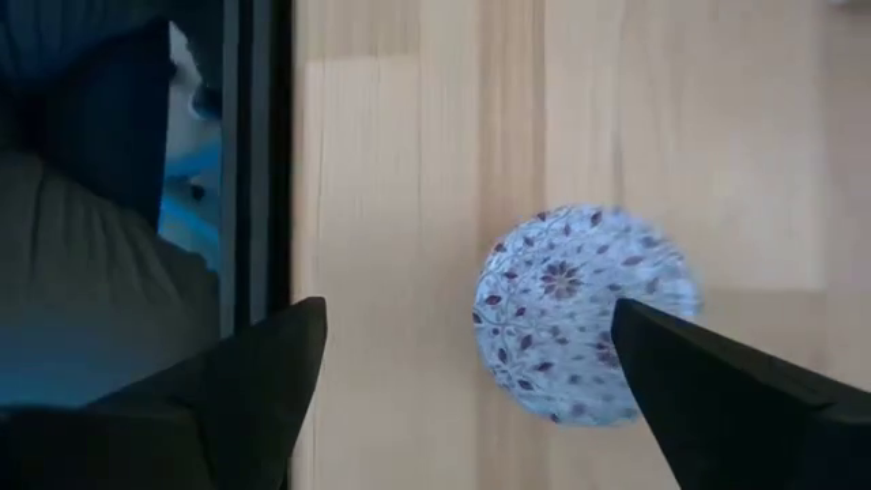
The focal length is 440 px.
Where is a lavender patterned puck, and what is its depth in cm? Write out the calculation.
Location: (585, 313)
Edges: (521, 404), (633, 216)
Size in the image = sqrt((633 - 521)^2 + (404 - 216)^2) = 219 px
Physical size ≈ 5.9 cm
Depth = focal length * physical size / size in the image = 440 * 5.9 / 219 = 11.9 cm
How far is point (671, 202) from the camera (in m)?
0.15
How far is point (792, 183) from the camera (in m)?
0.15
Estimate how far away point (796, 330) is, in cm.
14.8
